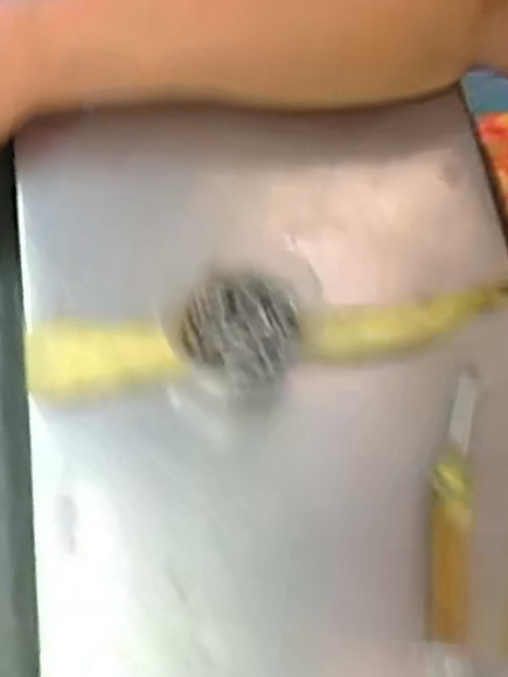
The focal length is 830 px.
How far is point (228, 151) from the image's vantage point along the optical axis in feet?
1.321

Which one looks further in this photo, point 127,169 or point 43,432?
point 127,169

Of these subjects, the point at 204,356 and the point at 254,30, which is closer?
the point at 204,356

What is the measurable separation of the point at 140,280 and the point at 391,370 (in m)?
0.119

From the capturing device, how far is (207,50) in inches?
15.17

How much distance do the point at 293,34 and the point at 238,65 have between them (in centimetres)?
3.0

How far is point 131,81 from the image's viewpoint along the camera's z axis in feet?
1.268

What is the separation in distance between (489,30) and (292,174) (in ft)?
0.357

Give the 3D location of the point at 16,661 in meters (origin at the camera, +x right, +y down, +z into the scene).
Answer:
(-0.105, 0.143, 0.365)

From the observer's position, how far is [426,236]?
0.391 m

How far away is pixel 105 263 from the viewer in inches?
14.78

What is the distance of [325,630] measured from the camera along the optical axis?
32.8cm

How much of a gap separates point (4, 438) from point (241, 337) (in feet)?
0.432

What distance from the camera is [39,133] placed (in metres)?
0.383

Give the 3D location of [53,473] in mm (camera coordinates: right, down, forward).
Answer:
(-84, 56, 345)

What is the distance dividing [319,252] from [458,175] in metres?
0.080

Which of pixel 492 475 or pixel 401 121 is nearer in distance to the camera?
pixel 492 475

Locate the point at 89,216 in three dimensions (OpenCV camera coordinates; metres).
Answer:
(-0.077, -0.057, 0.382)

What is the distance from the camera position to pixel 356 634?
1.073 feet

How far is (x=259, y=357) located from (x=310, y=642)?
0.372 ft

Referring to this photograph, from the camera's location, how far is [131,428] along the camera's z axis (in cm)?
35.0
